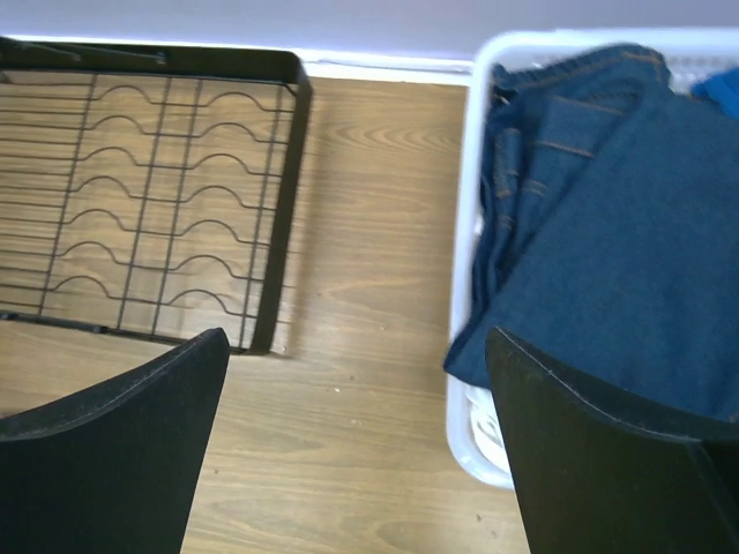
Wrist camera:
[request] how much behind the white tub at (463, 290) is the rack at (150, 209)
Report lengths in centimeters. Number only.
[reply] 15.9
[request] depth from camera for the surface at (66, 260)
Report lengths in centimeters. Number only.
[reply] 48.7
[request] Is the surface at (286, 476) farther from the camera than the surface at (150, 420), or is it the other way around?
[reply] surface at (286, 476)
